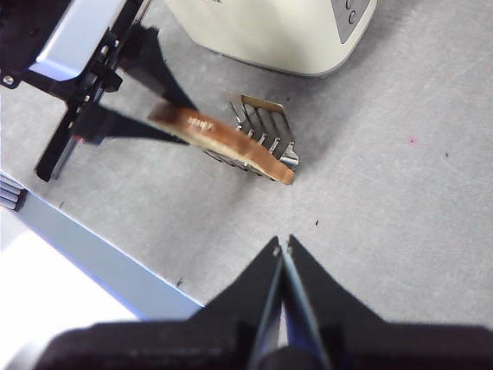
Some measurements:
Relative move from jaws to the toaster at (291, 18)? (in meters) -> Right 0.007 m, up 0.073 m and forward 0.306 m
